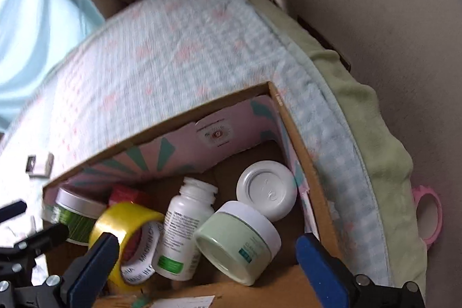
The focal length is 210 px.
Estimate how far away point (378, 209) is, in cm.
16.7
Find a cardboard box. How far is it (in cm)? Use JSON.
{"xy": [305, 160], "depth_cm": 12.0}
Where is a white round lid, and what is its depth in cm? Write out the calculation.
Location: (266, 189)
Endpoints: (243, 171), (294, 204)
Size in the image = √((294 - 243)² + (204 - 171)²) = 61 px
Physical size ≈ 5.3 cm
Depth = focal length · physical size / size in the image = 210 · 5.3 / 61 = 18.2 cm
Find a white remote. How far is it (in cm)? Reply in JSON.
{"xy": [40, 164], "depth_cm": 39.4}
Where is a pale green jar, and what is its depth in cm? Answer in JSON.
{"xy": [239, 242], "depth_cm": 15.3}
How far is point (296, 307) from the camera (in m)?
0.108
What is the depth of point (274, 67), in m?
0.243
